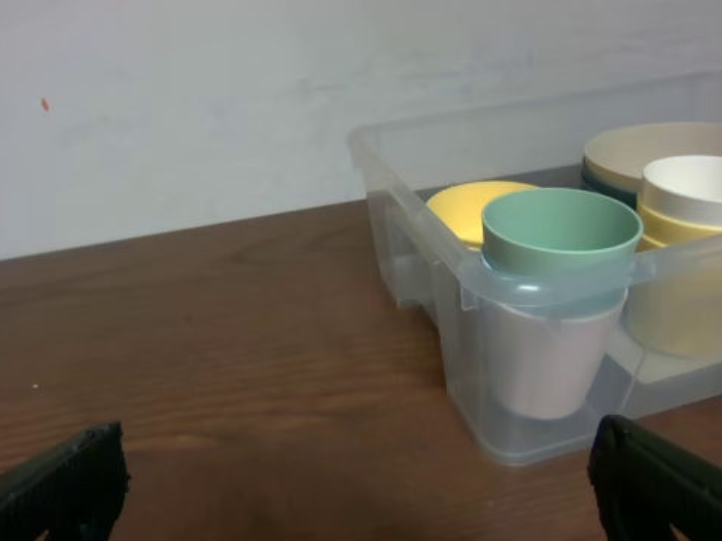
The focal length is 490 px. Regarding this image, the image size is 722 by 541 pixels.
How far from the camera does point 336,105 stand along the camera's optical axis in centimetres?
55.8

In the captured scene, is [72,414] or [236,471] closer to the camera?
[236,471]

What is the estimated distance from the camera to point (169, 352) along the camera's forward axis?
394mm

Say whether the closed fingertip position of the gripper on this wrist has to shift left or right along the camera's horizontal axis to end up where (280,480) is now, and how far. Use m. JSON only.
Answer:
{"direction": "left", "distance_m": 0.044}

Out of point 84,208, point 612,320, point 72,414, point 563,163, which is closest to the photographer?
point 612,320

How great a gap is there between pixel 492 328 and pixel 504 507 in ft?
0.338

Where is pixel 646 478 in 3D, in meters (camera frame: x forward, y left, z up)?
(0.079, -0.046, -0.033)

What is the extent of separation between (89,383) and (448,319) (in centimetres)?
27.9

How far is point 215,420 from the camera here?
32.7 centimetres

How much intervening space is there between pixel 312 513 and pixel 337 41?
0.462m

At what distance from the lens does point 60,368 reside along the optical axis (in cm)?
38.5

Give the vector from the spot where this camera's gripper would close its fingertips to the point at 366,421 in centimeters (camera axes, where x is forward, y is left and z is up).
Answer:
(22.2, -0.7, -6.4)

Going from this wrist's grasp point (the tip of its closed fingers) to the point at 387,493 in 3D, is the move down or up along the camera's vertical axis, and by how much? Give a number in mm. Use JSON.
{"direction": "down", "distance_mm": 90}

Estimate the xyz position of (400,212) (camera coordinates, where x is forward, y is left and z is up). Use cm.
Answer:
(29.3, -2.3, 3.4)

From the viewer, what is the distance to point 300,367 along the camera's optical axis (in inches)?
14.40

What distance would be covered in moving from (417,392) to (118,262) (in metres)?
0.383

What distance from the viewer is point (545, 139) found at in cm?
45.5

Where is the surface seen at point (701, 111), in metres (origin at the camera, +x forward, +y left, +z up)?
(0.467, -0.322, 0.150)

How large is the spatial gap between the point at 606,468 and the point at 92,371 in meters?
0.389

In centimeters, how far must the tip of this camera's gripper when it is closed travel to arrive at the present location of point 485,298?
13.1

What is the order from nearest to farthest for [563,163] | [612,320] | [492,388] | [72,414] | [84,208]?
[612,320] → [492,388] → [72,414] → [563,163] → [84,208]

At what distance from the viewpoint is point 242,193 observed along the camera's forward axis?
58.7cm

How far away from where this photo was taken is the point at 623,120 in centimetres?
46.6

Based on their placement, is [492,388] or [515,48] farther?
[515,48]

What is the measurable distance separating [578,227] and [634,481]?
207mm

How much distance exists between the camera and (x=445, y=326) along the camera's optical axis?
0.288m

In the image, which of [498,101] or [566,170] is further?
[498,101]
